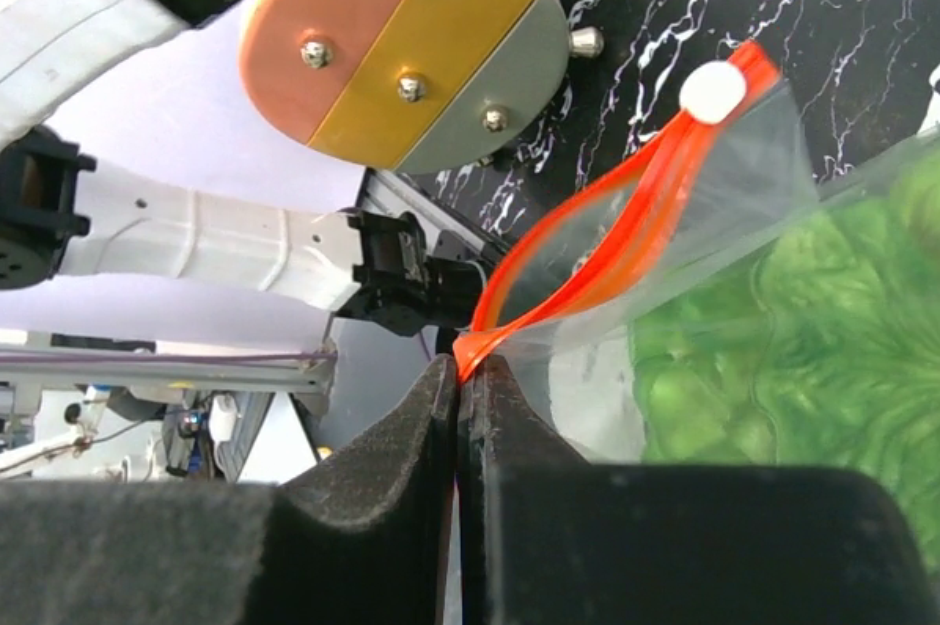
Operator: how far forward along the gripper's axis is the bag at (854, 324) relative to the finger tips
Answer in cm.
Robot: About 6.9 centimeters
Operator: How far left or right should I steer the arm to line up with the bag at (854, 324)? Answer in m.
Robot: 0.143 meters right
